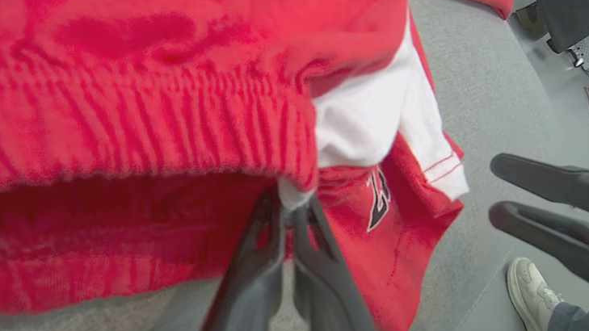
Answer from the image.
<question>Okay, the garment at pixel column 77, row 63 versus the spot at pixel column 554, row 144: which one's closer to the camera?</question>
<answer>The garment at pixel column 77, row 63.</answer>
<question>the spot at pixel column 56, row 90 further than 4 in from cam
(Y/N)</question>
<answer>N.</answer>
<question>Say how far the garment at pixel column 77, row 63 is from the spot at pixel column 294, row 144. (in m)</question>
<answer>Around 0.041 m.</answer>
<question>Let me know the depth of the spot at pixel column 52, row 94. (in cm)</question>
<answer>Around 6.1 cm.</answer>
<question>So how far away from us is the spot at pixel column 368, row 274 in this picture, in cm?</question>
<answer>Around 14.6 cm.</answer>
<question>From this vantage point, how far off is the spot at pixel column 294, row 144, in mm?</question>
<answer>Around 78 mm.</answer>
